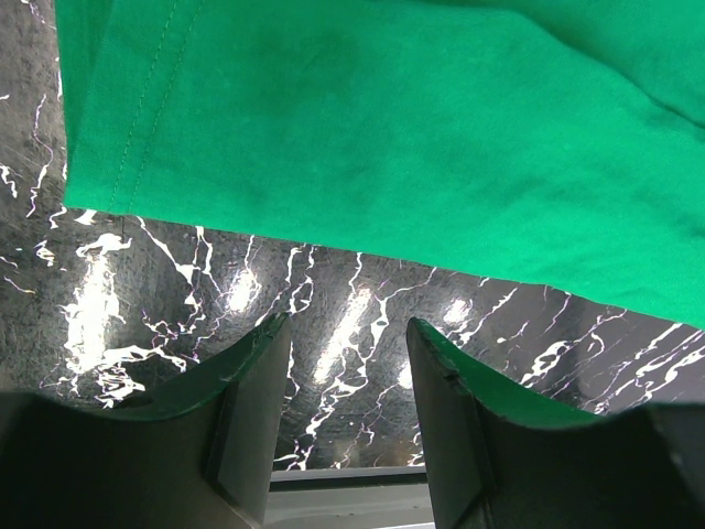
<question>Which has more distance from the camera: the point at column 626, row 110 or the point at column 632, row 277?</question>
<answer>point at column 632, row 277</answer>
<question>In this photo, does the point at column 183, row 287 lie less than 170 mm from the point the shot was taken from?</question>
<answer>No.</answer>
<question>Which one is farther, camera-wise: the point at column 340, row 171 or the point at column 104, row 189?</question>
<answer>point at column 340, row 171</answer>
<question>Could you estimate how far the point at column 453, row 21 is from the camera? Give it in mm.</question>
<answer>125</answer>
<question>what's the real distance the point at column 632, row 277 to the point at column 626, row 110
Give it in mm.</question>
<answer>123</answer>
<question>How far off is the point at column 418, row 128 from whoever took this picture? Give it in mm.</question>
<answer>158</answer>
